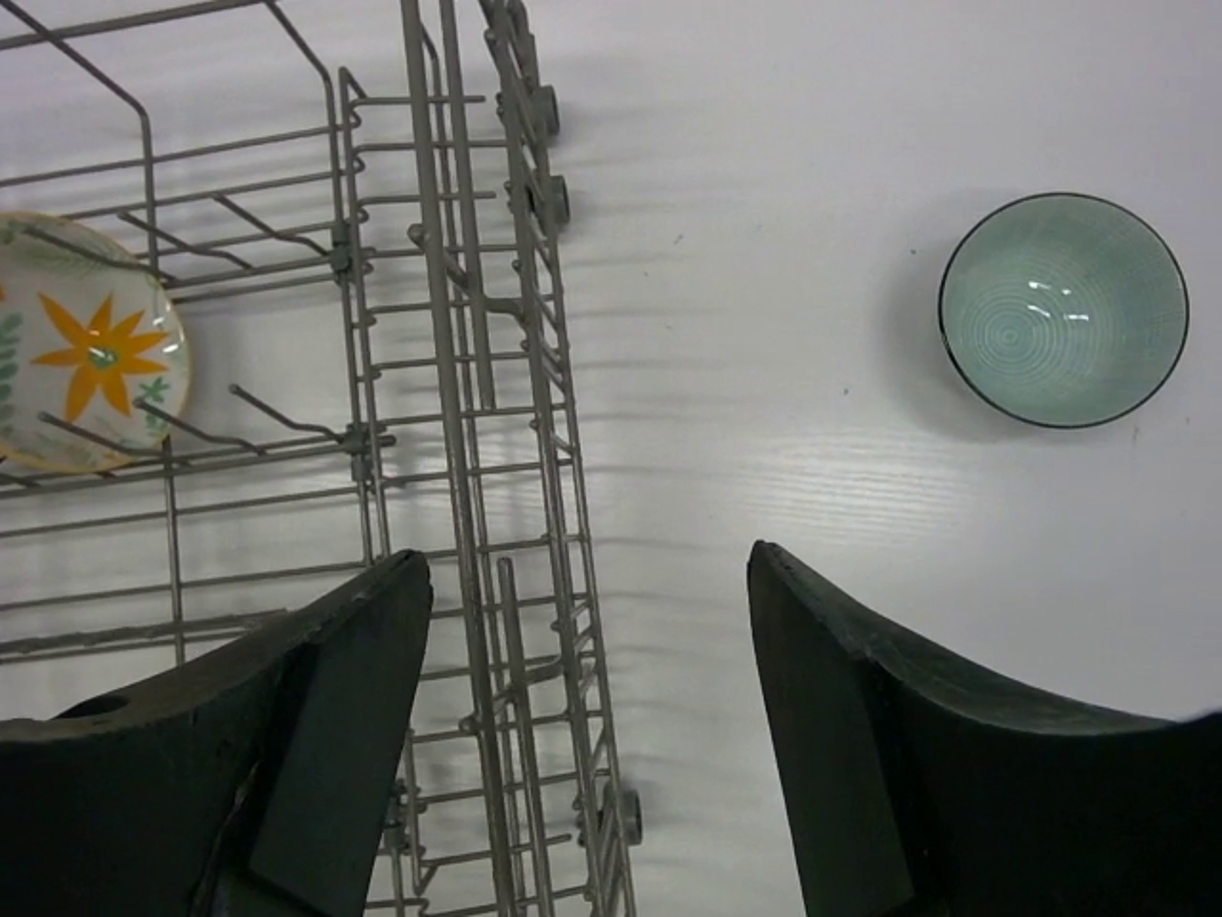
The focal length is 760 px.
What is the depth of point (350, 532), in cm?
40.5
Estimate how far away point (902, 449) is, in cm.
40.5
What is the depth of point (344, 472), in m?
0.407
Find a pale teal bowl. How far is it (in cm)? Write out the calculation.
Position in the image: (1064, 312)
Opposite edges: (1063, 193), (1063, 426)
Size in pixels = 426 - 193 = 233 px
True size ≈ 11.0 cm
Depth = focal length * true size / size in pixels = 760 * 11.0 / 233 = 35.9 cm
